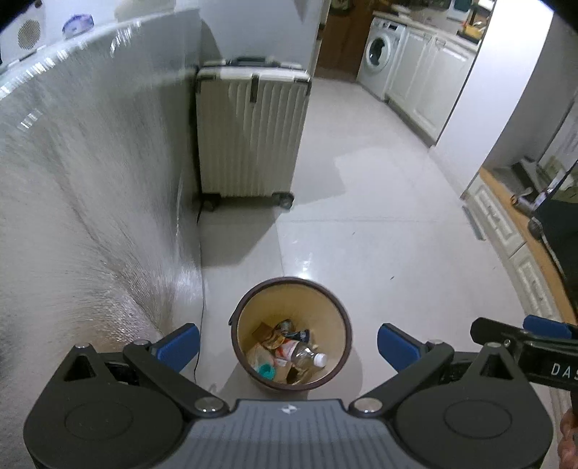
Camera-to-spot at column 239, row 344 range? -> 52.1 cm
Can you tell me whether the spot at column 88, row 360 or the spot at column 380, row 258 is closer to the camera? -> the spot at column 88, row 360
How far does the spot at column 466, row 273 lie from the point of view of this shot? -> 102.6 cm
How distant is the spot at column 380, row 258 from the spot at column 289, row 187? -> 43.9 cm
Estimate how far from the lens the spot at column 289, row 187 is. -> 99.2 cm
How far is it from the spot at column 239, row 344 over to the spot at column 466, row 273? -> 104.2 cm
